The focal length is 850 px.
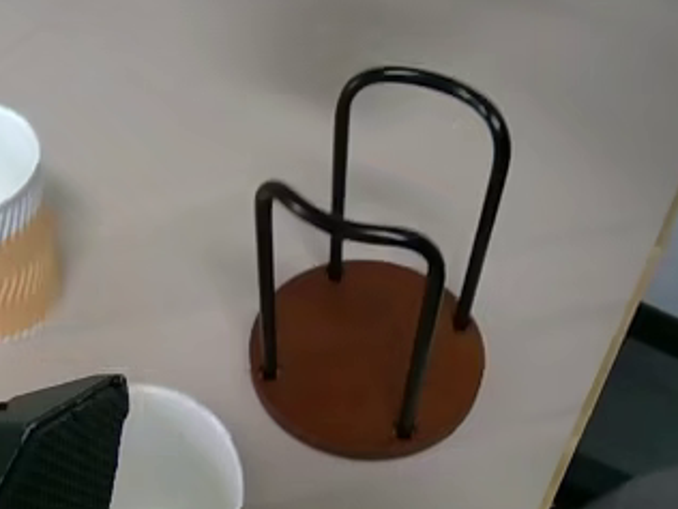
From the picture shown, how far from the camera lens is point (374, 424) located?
0.348 m

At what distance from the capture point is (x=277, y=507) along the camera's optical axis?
12.99 inches

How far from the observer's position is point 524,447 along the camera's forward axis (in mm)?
353

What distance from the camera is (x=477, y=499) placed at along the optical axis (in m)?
0.336

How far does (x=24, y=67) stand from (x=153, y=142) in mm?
110

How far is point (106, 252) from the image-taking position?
0.417 m

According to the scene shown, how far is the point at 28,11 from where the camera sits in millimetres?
559

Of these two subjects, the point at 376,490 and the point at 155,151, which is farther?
the point at 155,151

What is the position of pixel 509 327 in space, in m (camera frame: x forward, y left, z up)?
(0.394, -0.079, -0.035)

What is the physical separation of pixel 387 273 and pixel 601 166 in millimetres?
150

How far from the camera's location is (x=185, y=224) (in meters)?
0.432

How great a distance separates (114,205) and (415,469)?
0.688 ft

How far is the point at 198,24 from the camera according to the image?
0.553 meters

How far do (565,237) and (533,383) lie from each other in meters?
0.093

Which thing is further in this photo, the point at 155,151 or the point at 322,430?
the point at 155,151

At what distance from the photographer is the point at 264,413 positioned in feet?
1.178

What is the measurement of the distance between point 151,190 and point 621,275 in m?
0.242

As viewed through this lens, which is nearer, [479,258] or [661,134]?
[479,258]

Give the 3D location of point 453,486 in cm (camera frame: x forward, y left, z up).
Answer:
(33.9, -4.7, -9.5)

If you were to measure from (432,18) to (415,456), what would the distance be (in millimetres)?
318

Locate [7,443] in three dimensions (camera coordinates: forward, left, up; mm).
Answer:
(74, 30, -17)
